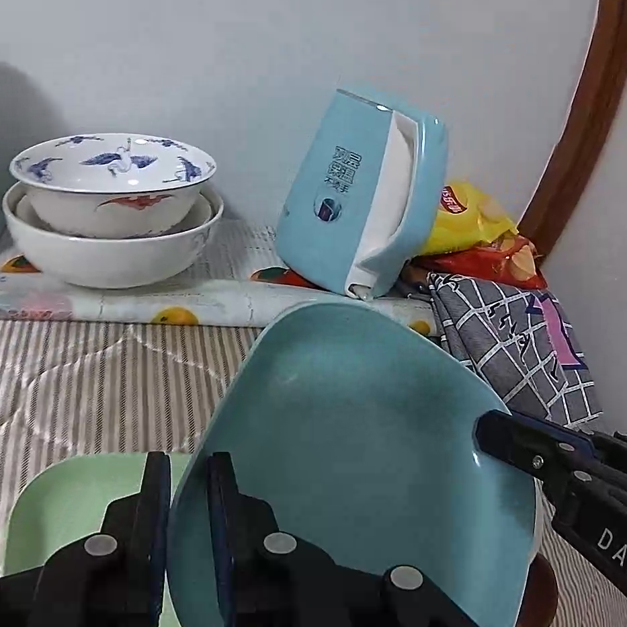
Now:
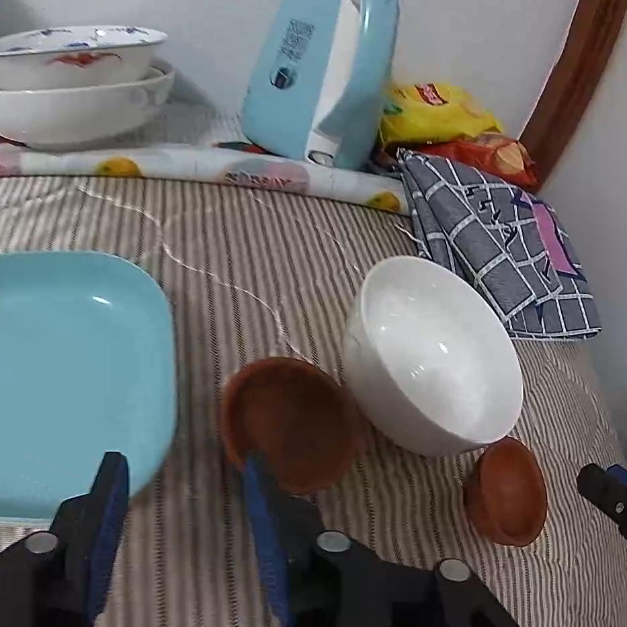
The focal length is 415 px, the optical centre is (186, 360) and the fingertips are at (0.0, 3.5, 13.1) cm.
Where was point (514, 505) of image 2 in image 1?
[530, 604]
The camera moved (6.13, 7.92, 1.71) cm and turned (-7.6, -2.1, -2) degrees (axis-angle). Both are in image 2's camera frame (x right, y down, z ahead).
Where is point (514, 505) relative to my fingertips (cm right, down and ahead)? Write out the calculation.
Match in image 1: (530, 604)
Lens distortion: too large to triangulate
Depth ≈ 19.3 cm
Right of the camera ≈ 21.3 cm
Down from the camera ≈ 9.4 cm
From the fingertips = (right, down, depth) - fingertips = (21.3, 9.4, 19.3) - (0.0, 3.5, 13.1) = (21.3, 5.9, 6.2) cm
Between the fingers? no
